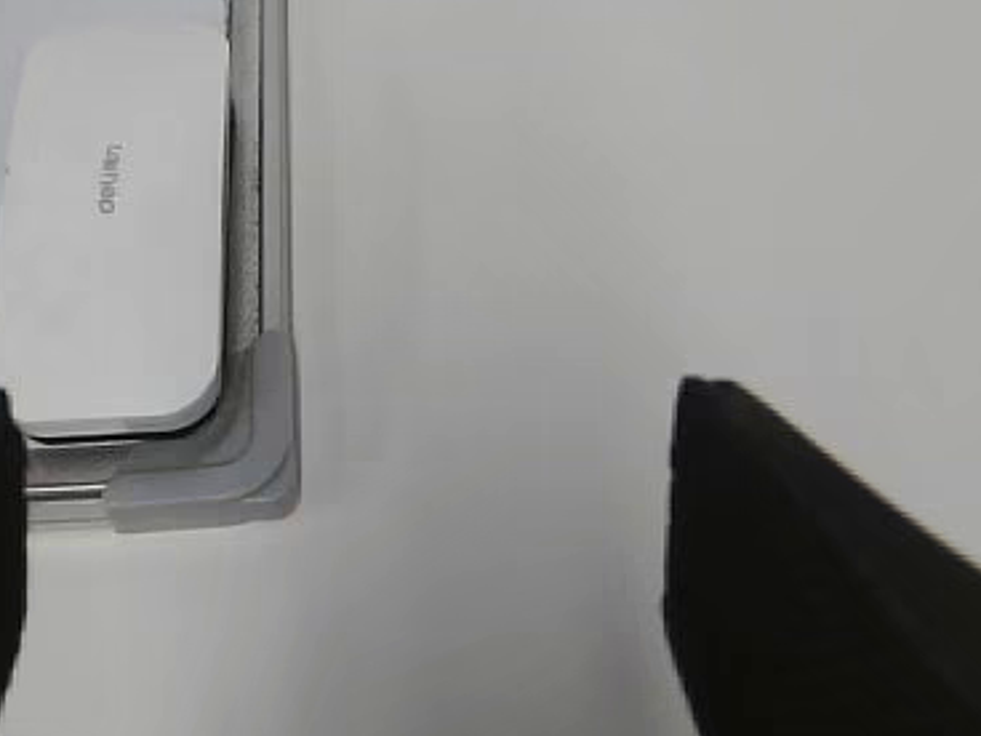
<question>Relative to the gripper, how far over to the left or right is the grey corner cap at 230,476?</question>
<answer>Approximately 2.4 cm to the left.</answer>
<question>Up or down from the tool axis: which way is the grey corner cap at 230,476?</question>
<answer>Go down.</answer>
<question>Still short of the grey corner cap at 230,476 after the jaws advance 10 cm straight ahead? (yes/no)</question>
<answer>Yes</answer>
